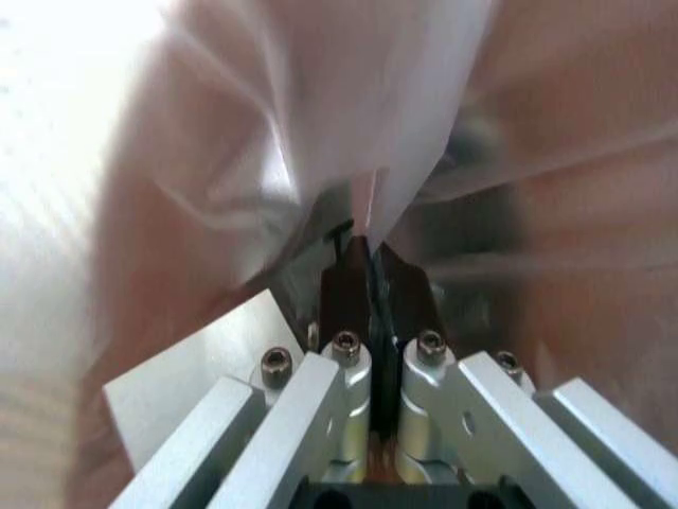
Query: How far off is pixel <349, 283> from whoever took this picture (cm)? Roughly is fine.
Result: 11 cm
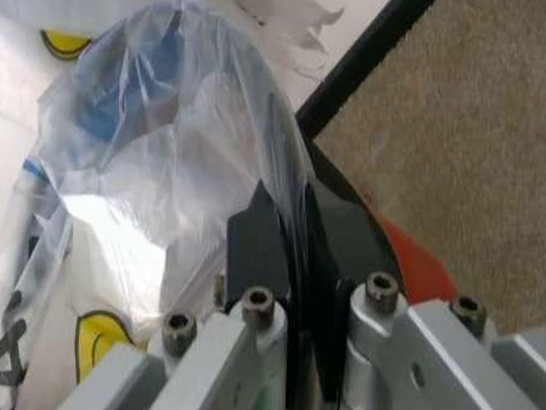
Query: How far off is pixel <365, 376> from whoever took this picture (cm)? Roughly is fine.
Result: 9 cm
